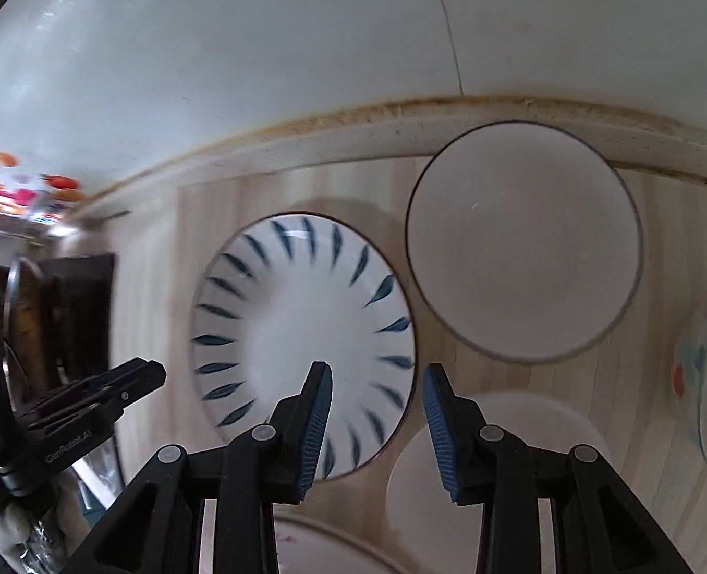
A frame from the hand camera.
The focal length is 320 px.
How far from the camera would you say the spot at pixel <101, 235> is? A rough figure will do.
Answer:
38 cm
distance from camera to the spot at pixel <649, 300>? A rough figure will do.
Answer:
13 cm
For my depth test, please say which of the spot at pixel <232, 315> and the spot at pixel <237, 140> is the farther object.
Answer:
the spot at pixel <232, 315>
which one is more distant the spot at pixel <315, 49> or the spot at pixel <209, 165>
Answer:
the spot at pixel <209, 165>
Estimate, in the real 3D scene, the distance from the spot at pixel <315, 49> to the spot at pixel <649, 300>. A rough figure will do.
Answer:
22 cm
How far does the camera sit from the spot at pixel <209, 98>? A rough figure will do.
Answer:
15 cm
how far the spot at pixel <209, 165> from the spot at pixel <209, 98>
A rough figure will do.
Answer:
8 cm
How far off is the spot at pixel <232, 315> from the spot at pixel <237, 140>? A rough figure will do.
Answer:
13 cm
